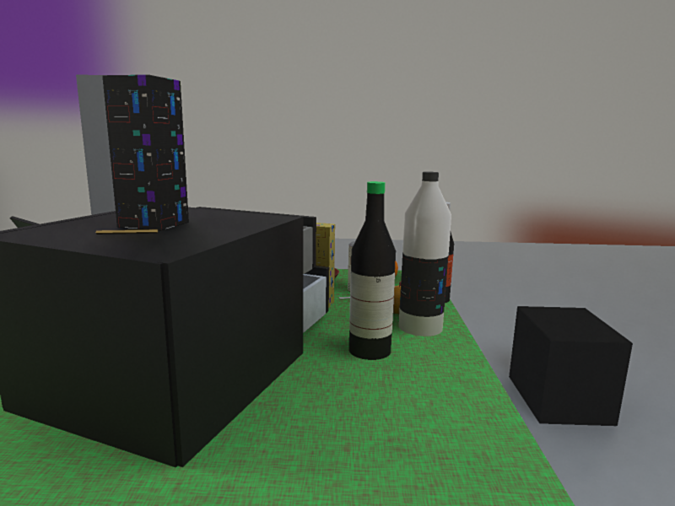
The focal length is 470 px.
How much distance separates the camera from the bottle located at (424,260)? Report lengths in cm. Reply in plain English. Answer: The camera is 87.6 cm from the bottle located at (424,260).
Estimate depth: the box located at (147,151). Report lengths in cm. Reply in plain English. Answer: Somewhere near 62.0 cm.
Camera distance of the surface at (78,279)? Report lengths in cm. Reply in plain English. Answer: Approximately 53.3 cm.
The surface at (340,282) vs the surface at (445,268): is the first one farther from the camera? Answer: yes
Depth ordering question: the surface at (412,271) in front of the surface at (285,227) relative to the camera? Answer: no
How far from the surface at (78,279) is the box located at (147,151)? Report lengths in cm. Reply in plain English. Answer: 19.0 cm
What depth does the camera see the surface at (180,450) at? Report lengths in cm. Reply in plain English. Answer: Depth: 53.9 cm.
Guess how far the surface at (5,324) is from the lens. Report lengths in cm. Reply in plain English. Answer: The camera is 60.1 cm from the surface at (5,324).
